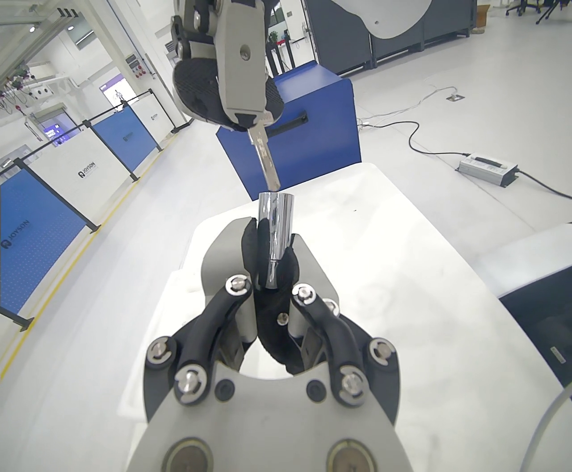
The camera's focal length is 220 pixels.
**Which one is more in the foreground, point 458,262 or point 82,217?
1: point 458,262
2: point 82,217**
1: point 458,262

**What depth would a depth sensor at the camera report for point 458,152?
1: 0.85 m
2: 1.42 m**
2: 1.42 m

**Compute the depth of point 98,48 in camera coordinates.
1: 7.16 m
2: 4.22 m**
2: 4.22 m

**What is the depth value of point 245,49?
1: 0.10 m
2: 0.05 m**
1: 0.10 m

